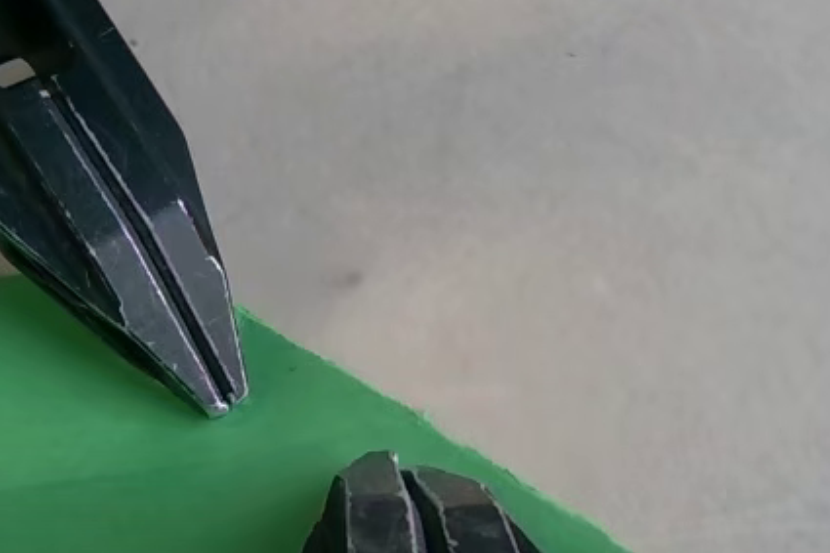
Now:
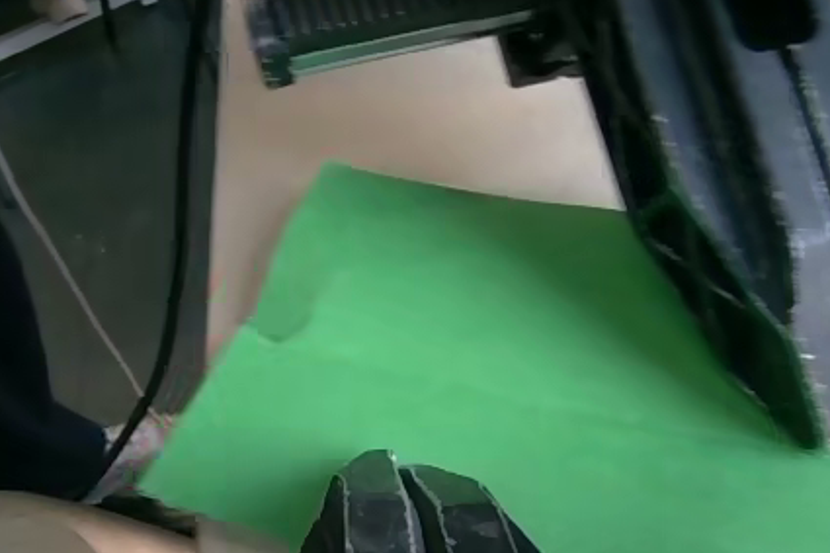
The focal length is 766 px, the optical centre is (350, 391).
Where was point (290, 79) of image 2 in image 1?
out of view
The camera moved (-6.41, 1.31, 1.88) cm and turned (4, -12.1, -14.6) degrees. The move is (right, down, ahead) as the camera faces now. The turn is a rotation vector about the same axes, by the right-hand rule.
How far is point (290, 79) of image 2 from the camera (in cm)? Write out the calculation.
Same point in image 1: out of view, so can't triangulate
Depth by eye: about 12.1 cm
